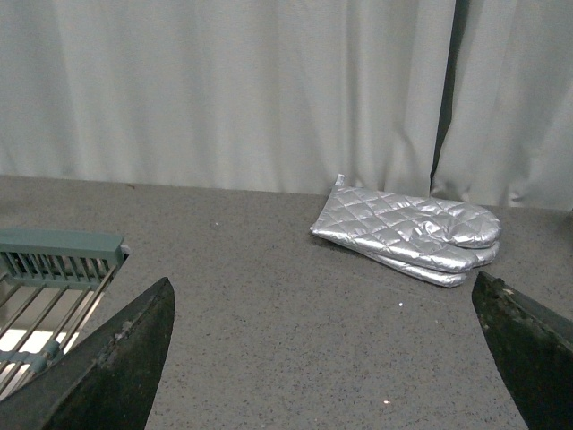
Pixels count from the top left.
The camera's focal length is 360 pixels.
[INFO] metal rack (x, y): 49,287
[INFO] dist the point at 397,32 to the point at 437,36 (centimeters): 5.5
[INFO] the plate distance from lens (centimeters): Not visible.
